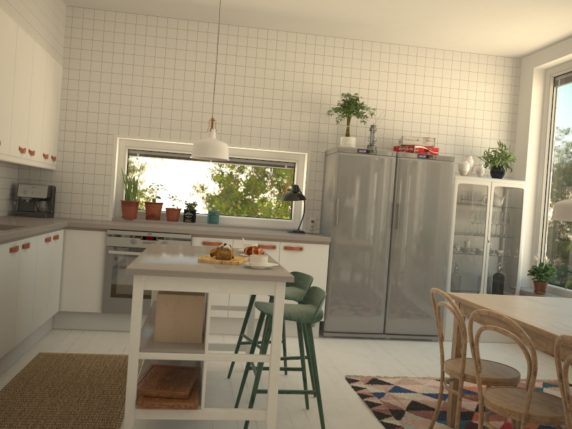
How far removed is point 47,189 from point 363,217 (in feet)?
9.39

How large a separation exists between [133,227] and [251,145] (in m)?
1.43

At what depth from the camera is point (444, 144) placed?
592cm

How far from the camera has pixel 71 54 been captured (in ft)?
17.5

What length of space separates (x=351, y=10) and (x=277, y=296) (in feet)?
10.0

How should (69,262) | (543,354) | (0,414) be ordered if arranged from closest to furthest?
(0,414), (69,262), (543,354)

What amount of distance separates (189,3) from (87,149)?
1643 mm

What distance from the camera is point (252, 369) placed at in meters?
3.10

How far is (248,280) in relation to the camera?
110 inches

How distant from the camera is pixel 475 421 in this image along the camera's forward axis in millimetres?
3387

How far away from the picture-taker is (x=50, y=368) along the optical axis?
3.85 m

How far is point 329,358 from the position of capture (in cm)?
461

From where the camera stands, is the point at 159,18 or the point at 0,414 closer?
the point at 0,414

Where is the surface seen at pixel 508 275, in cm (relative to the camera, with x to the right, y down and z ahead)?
(216, 59, 558)

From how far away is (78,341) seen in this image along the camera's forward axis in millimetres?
4600

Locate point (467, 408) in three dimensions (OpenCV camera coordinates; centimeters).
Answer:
(114, 122, 361)

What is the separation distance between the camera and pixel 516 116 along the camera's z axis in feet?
19.8

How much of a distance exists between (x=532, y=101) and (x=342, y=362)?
11.0 ft

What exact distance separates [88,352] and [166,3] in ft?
9.91

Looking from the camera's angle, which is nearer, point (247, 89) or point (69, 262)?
point (69, 262)

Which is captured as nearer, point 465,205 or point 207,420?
point 207,420

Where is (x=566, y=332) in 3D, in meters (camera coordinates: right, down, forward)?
(1.18, 0.49, 2.41)

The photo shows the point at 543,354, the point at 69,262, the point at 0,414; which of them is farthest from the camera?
the point at 543,354
